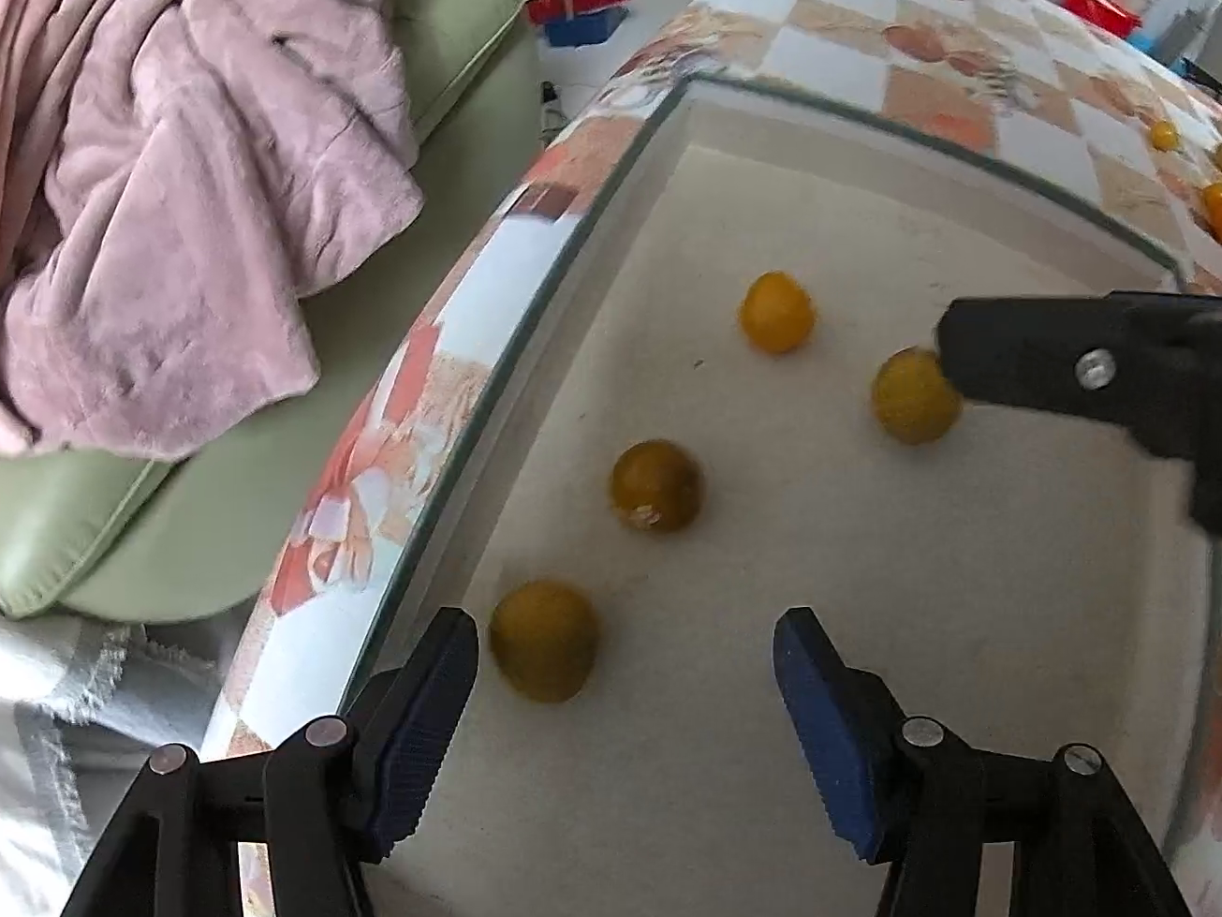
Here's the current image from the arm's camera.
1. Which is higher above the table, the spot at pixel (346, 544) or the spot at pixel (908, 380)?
It's the spot at pixel (908, 380).
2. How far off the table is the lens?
It's 5.8 inches up.
